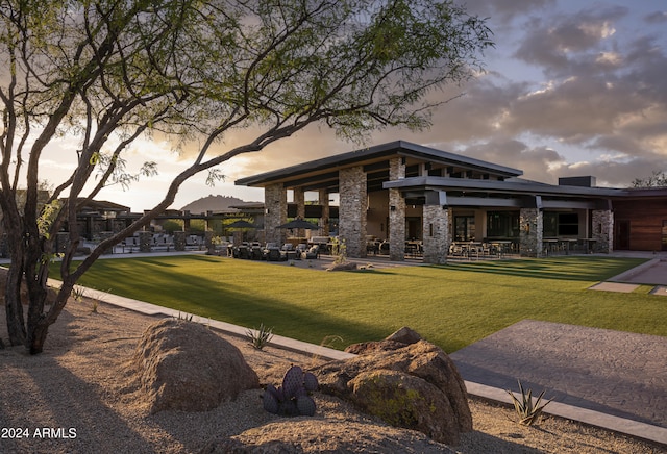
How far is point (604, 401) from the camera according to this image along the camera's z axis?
4426mm

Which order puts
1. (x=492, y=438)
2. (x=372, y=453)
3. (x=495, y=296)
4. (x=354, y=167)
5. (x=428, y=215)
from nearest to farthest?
1. (x=372, y=453)
2. (x=492, y=438)
3. (x=495, y=296)
4. (x=428, y=215)
5. (x=354, y=167)

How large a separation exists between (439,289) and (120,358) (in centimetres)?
859

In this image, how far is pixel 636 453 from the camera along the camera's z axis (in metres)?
3.42

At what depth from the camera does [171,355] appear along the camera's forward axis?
3723 millimetres

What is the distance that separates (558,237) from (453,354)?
85.5 feet

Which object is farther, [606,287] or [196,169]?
[606,287]

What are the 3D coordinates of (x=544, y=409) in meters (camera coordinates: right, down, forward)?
(2.07, 1.79, 4.11)

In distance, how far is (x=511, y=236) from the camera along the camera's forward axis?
28.4 m

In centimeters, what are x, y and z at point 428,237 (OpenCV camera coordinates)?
(440, 50, 1934)

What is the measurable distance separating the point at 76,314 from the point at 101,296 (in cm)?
249

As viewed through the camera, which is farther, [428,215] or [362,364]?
[428,215]

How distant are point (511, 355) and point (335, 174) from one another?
21730 millimetres

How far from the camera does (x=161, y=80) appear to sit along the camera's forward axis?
595 cm

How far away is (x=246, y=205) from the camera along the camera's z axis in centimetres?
4184

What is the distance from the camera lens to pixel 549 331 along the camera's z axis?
7.28 meters

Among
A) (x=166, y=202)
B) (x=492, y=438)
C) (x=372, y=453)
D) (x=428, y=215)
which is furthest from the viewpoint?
(x=428, y=215)

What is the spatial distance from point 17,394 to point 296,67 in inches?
202

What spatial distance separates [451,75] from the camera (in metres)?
6.22

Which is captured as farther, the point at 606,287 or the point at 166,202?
the point at 606,287

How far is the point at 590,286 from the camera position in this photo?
12.1 metres

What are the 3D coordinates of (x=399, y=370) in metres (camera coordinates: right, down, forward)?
(0.57, 1.24, 3.64)

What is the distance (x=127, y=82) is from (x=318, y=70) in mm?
2588
